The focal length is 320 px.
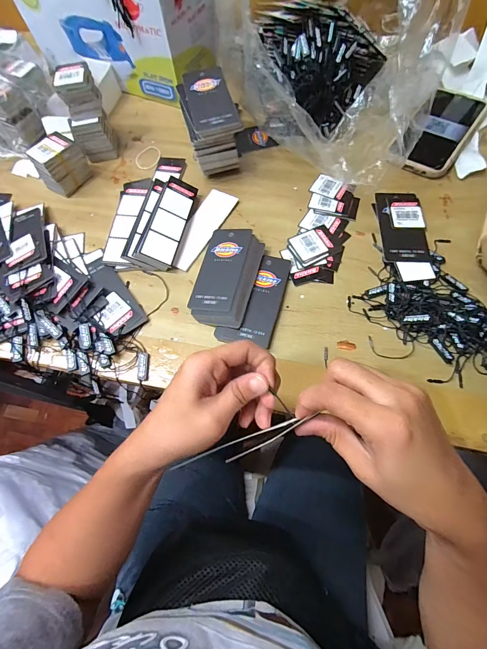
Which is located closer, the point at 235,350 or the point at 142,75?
the point at 235,350

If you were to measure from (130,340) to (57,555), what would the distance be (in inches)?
7.29

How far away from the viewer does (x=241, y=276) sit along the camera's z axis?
0.343 meters

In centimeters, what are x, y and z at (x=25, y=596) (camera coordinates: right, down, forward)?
(-16.0, 19.9, 23.2)

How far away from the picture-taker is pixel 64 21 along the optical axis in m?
0.454

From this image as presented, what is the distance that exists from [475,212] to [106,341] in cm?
44.6

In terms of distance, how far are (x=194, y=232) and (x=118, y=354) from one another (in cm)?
16.8

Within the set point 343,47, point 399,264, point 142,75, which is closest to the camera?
point 399,264

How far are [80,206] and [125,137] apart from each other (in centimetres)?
13.5

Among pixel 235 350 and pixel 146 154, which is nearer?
pixel 235 350

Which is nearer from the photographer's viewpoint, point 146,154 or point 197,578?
point 197,578

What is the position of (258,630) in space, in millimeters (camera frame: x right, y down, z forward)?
(12, 232, 241)

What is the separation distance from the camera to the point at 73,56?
0.499 metres

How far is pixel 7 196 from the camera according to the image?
0.437 metres

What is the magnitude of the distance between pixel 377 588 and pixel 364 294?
0.465 meters

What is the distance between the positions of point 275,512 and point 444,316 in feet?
1.136

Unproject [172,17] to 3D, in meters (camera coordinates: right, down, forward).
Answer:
(-0.089, -0.387, 0.400)

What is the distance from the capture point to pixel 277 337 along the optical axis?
32.6 centimetres

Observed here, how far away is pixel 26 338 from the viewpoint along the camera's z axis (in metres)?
0.337

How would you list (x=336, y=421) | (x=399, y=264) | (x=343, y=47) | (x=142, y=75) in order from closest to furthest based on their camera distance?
(x=336, y=421) < (x=399, y=264) < (x=343, y=47) < (x=142, y=75)

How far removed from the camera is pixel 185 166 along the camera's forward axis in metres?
0.441

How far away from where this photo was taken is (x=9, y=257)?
35.4 cm

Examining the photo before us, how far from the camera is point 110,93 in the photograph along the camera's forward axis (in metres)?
0.504
